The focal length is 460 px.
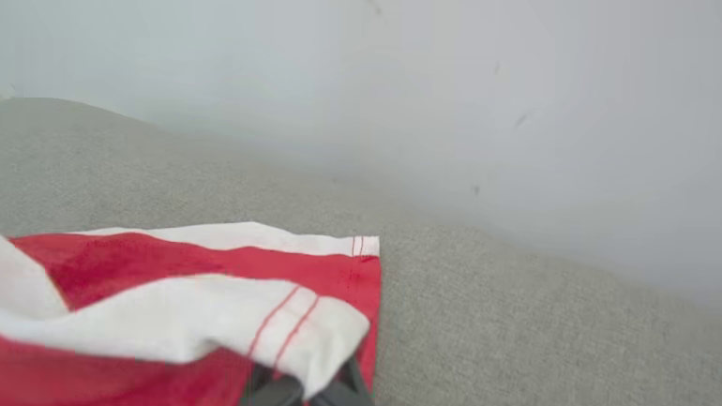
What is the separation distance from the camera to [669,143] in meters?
0.362

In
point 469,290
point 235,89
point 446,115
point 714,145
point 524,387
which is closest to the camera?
point 524,387

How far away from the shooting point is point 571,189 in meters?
0.421

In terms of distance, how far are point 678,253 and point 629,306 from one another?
16.2cm

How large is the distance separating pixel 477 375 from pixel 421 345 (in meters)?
0.030

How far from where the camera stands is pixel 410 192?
52.0 cm

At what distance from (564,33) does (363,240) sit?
0.708ft

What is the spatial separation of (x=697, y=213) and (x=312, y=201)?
0.292 m

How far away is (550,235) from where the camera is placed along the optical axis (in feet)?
1.490

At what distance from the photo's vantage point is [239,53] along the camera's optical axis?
1.789 feet

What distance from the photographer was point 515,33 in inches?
15.07

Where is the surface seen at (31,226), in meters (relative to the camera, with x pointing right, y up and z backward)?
(-0.231, -0.015, -0.303)

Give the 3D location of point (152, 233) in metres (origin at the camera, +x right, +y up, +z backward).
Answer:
(-0.132, -0.019, -0.282)

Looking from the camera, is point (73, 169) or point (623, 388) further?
point (73, 169)

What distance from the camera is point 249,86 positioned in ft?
1.855

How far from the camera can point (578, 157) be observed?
40.4 cm

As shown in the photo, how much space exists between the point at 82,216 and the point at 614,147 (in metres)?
0.401

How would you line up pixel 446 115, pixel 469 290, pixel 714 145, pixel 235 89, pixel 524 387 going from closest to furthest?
pixel 524 387, pixel 469 290, pixel 714 145, pixel 446 115, pixel 235 89

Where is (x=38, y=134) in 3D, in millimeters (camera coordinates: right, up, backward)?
(-308, 67, -422)

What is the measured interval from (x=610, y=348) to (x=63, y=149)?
44.0 cm

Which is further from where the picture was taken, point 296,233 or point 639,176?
point 639,176

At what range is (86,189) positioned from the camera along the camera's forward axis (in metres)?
0.341

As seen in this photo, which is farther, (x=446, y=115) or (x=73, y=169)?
(x=446, y=115)
